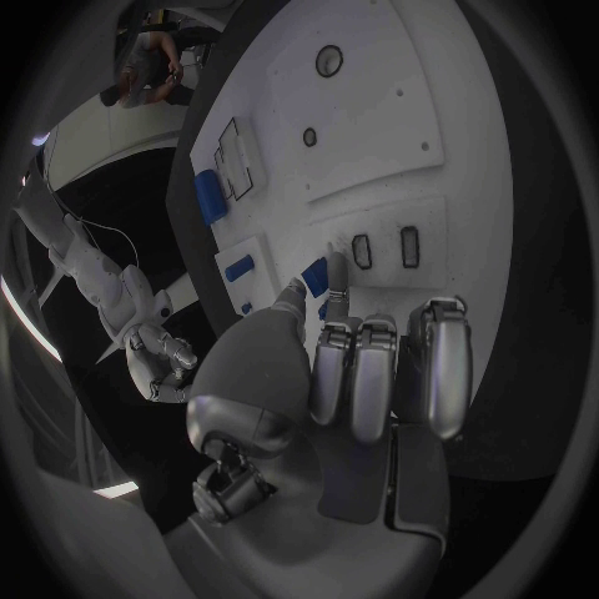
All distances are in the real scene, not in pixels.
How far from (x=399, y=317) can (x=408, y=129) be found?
11.8cm

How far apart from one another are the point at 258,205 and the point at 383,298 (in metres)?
0.159

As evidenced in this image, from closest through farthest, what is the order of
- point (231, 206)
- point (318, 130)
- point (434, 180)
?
point (434, 180), point (318, 130), point (231, 206)

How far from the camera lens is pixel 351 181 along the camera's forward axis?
0.108 metres

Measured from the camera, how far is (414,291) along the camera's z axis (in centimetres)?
12.0

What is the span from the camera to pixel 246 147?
14.1cm

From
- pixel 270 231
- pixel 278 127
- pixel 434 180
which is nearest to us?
pixel 434 180

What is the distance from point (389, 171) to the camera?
89 millimetres

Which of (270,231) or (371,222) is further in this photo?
(270,231)

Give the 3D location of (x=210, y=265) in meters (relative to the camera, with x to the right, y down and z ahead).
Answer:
(-0.218, -0.067, 0.366)

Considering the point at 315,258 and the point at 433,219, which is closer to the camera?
the point at 433,219

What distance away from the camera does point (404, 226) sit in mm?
99

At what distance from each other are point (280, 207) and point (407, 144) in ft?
0.422

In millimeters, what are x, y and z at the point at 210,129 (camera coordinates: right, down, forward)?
(-135, -202, 180)

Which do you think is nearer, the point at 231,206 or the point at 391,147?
the point at 391,147

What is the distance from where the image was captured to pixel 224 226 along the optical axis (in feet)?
0.831

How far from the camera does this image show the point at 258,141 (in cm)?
14.7

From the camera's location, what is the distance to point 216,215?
21.5cm

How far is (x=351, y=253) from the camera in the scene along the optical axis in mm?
135

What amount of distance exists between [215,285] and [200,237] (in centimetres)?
10.1

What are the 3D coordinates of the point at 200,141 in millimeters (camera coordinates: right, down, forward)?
(-169, -210, 205)

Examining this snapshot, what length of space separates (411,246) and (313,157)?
0.296 feet

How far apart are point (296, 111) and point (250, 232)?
139mm
